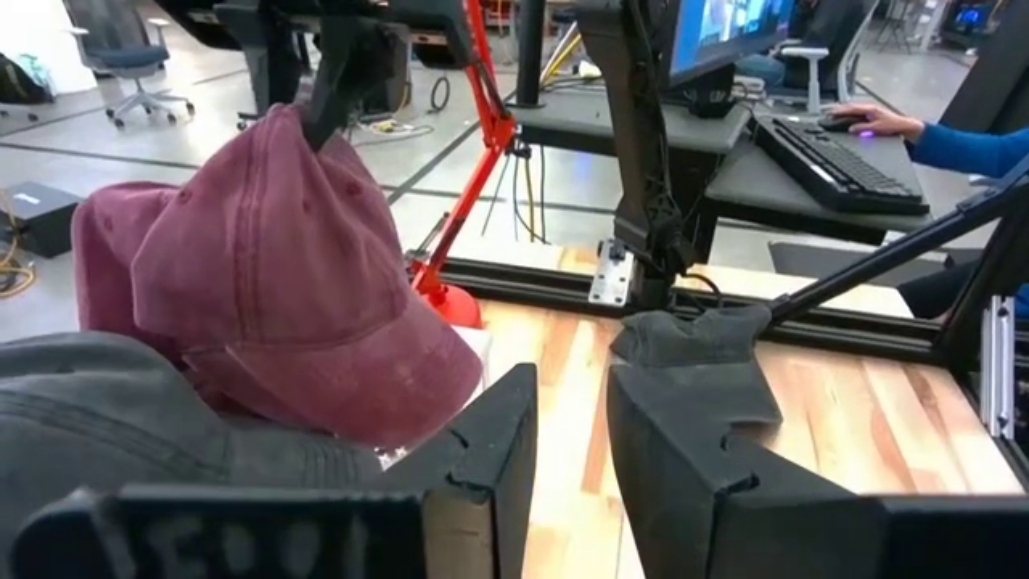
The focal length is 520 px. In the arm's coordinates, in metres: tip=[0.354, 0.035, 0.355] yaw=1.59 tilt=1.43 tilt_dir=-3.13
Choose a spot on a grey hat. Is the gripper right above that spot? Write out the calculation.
Grey hat: pixel (97, 422)
Spot straight below the gripper: below the picture
Error right in the picture ≈ -0.187 m
Error up in the picture ≈ 0.079 m
Picture right, in the arm's axes = (cos(yaw), sin(yaw)) = (cos(1.59), sin(1.59)) = (-0.019, 1.000)
Picture up, in the arm's axes = (-sin(yaw), cos(yaw)) = (-1.000, -0.019)
Move = error right × picture right + error up × picture up = -0.187 × (-0.019, 1.000) + 0.079 × (-1.000, -0.019) = (-0.075, -0.189) m
Target = tip + move = (0.354, 0.035) + (-0.075, -0.189) = (0.279, -0.154) m
Distance to move = √((-0.075)² + (-0.189)²) = 0.203 m
Lined up (within 0.02 m)? 0.203 ≥ 0.02, so no
